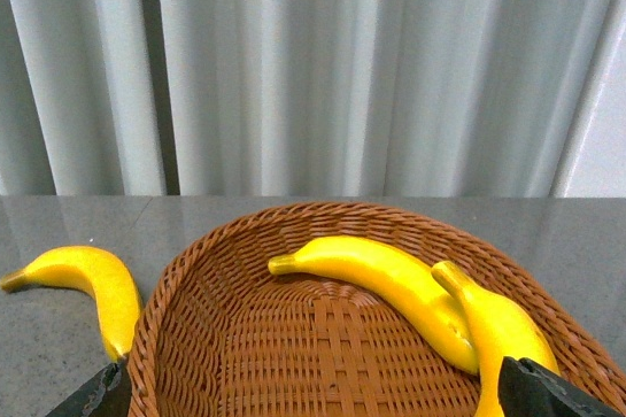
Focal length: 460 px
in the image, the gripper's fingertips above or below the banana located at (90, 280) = below
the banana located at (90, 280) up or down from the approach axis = down
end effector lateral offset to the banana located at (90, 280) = left: 15.4 cm
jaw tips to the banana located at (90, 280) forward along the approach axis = 24.9 cm
